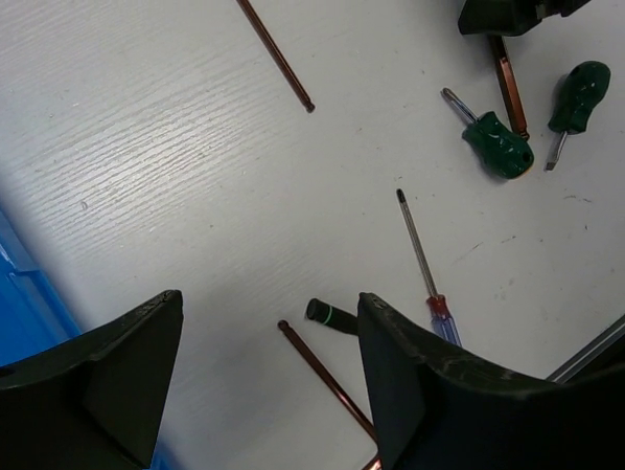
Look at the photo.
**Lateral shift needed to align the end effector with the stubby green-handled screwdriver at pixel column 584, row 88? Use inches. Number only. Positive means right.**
10.6

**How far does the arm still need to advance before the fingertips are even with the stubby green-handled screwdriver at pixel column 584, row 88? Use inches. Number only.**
10.2

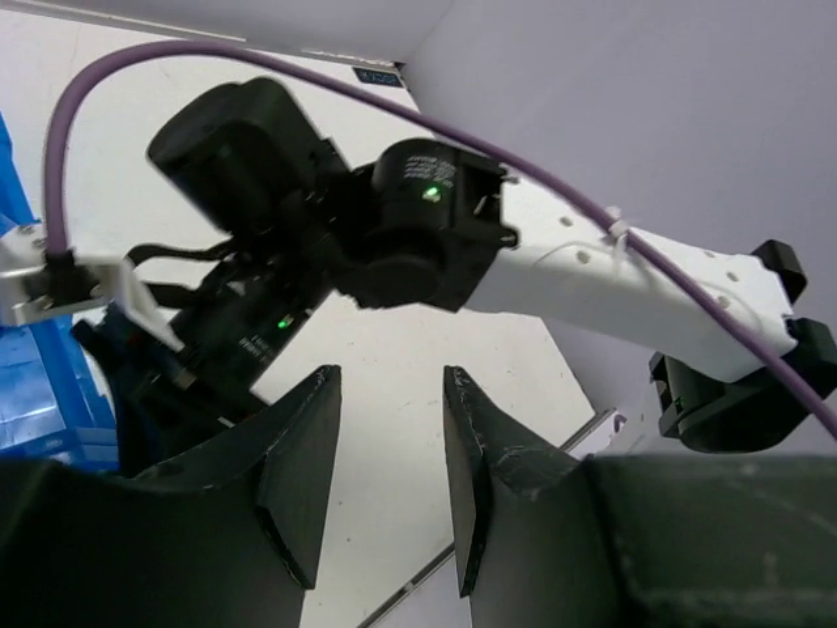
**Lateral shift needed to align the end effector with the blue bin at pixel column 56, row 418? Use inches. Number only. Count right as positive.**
-10.4

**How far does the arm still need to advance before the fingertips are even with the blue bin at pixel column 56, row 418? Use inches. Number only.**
4.1

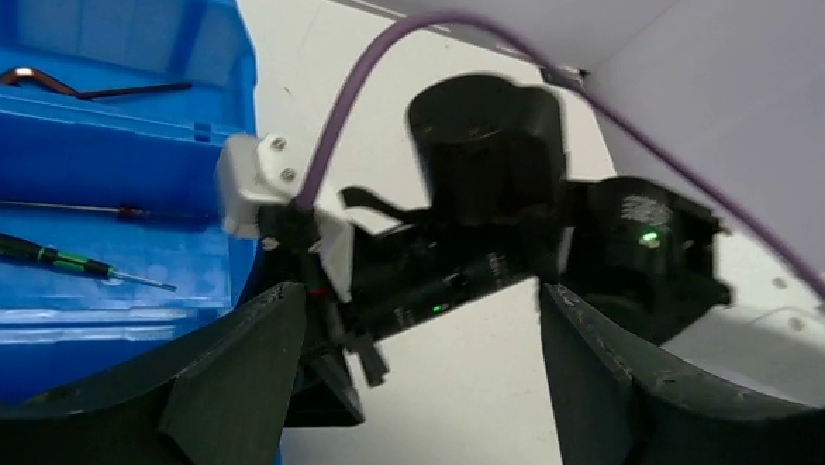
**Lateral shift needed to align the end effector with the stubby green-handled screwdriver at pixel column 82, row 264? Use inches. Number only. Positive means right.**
-10.8

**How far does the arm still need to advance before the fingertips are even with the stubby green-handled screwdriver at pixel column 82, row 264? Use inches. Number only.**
6.6

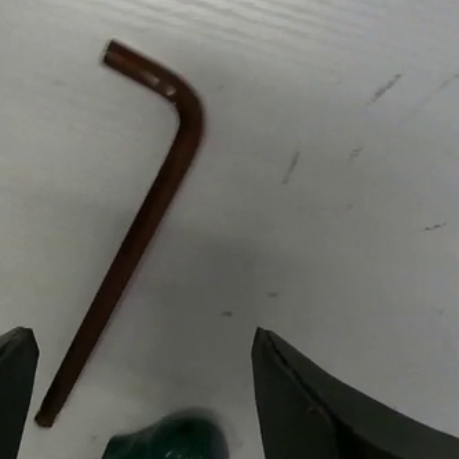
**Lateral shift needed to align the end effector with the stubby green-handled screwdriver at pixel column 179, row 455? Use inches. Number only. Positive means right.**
0.5

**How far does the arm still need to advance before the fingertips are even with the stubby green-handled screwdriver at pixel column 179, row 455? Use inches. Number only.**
0.5

